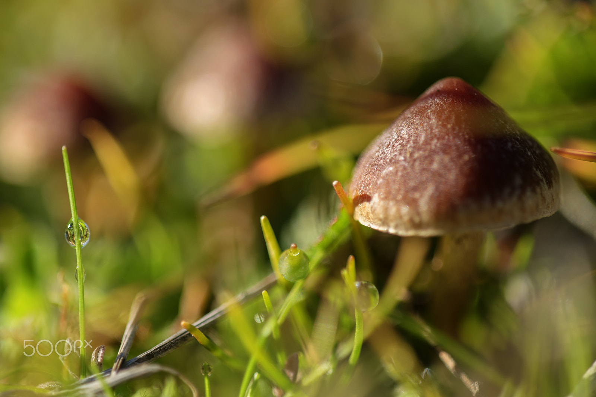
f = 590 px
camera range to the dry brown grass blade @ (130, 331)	4 cm
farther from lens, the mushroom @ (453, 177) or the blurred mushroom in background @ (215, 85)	The blurred mushroom in background
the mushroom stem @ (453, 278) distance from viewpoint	5 cm
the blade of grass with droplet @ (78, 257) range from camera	4 cm
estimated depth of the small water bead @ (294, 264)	4 cm
